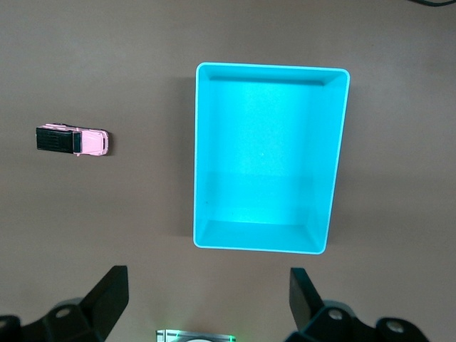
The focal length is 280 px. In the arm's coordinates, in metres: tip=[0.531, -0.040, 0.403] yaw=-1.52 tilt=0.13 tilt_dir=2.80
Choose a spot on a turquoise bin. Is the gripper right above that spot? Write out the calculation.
Turquoise bin: pixel (269, 121)
Where the gripper would land: (231, 156)
Offset right in the picture ≈ 0.075 m
Offset up in the picture ≈ 0.067 m
Picture right, in the arm's axes = (cos(yaw), sin(yaw)) = (cos(-1.52), sin(-1.52)) = (0.051, -0.999)
Picture up, in the arm's axes = (-sin(yaw), cos(yaw)) = (0.999, 0.051)
Move = offset right × picture right + offset up × picture up = 0.075 × (0.051, -0.999) + 0.067 × (0.999, 0.051) = (0.071, -0.072) m
Goal = tip + move = (0.531, -0.040) + (0.071, -0.072) = (0.602, -0.112) m
Distance to move = √(0.071² + (-0.072)²) = 0.101 m
Lined up (within 0.02 m)? 0.101 ≥ 0.02, so no
